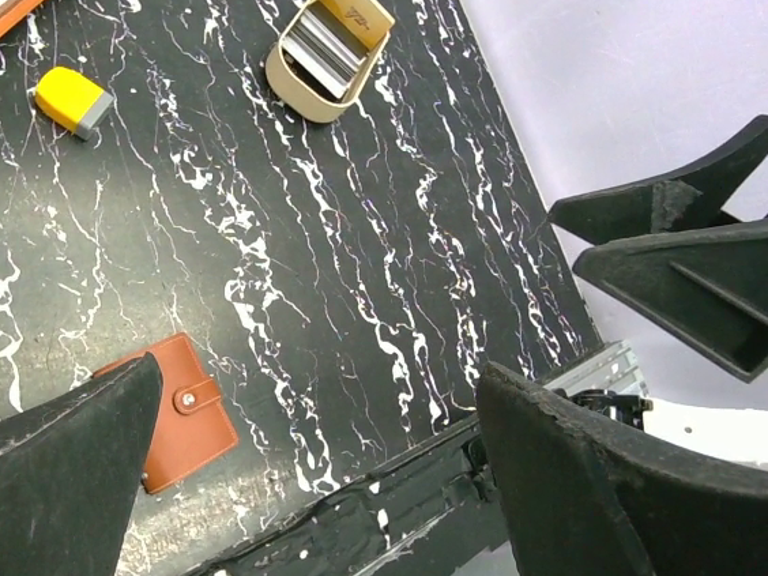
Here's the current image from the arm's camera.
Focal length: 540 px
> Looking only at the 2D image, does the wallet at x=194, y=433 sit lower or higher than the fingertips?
lower
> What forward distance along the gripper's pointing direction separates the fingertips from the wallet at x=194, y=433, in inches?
4.3
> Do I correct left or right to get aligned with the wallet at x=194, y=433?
left
